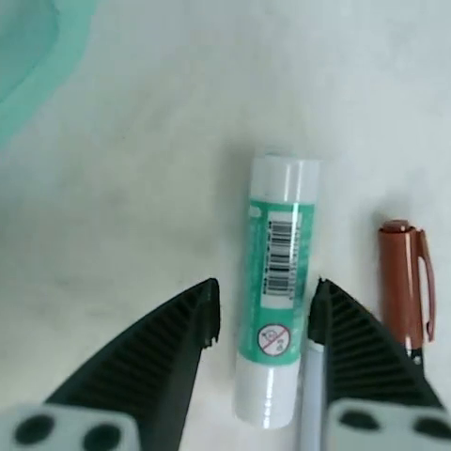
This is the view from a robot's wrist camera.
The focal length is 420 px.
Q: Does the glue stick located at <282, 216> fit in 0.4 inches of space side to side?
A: nope
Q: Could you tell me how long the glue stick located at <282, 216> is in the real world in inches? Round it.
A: 4
